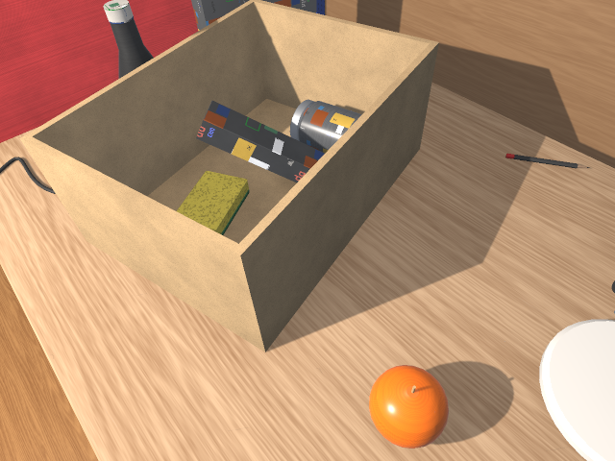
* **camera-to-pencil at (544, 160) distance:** 65cm
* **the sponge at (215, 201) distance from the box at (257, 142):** 10cm
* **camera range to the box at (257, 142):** 57cm
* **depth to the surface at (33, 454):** 100cm
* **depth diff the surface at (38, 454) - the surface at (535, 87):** 21cm
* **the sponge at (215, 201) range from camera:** 60cm
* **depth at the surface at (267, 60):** 74cm
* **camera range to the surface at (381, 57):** 61cm
